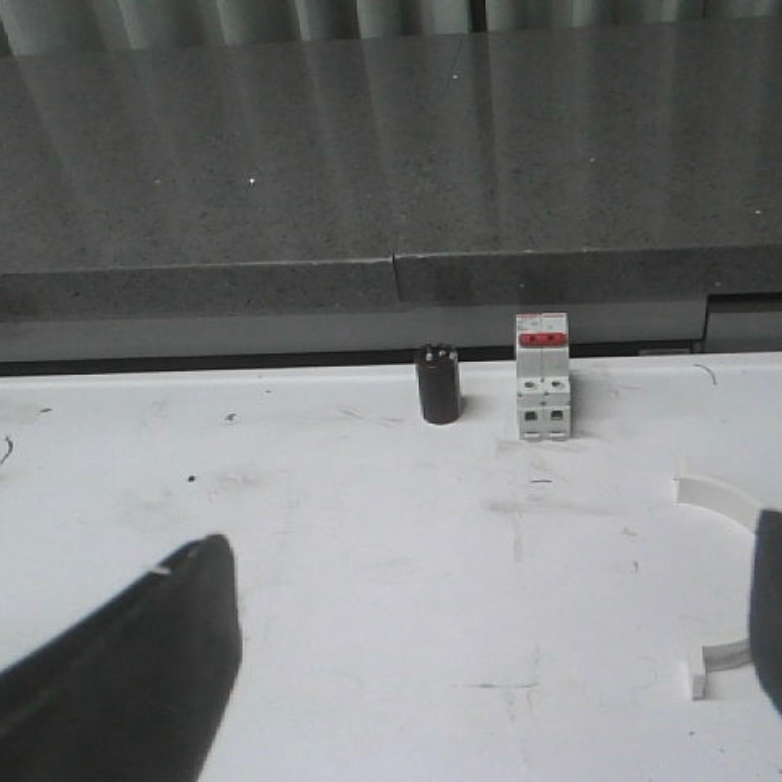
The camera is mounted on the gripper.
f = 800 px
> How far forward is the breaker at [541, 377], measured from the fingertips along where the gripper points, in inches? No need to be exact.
16 in
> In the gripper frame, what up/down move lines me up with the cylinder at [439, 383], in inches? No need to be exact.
5 in down
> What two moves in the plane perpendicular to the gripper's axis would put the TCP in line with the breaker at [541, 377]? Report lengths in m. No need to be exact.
0.03 m right / 0.12 m down
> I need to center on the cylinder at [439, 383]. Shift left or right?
left
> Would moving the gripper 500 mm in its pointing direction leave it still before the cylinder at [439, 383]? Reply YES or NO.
NO
